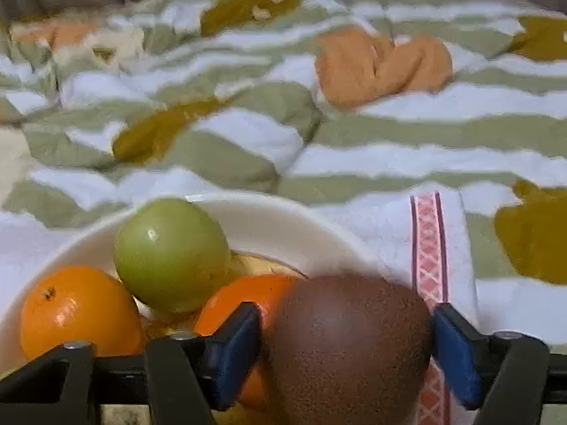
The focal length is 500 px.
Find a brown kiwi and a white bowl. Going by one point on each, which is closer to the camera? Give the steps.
Brown kiwi: at (348, 339), depth ≈ 11.7 cm
White bowl: at (267, 226), depth ≈ 24.8 cm
Compare the depths: 11.7 < 24.8
Closer to the camera: brown kiwi
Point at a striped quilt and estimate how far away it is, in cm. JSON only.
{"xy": [64, 135], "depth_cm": 70.5}
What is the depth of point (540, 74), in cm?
73.3
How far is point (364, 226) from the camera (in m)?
0.289
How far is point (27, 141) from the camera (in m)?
0.687
